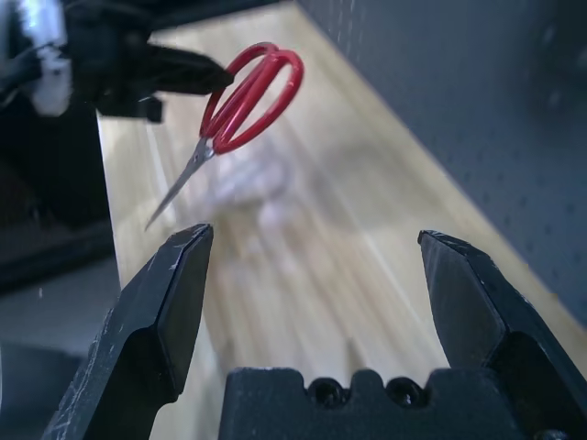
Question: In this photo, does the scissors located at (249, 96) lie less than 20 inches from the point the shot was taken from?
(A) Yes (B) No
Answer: (A)

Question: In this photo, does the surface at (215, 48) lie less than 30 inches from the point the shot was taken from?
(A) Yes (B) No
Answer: (A)

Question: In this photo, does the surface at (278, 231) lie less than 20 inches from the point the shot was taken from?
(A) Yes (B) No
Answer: (A)

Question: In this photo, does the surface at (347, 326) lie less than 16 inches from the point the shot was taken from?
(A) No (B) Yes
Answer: (B)

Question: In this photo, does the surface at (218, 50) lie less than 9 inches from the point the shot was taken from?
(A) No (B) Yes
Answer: (A)

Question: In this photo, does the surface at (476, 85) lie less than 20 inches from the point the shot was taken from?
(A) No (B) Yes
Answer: (B)

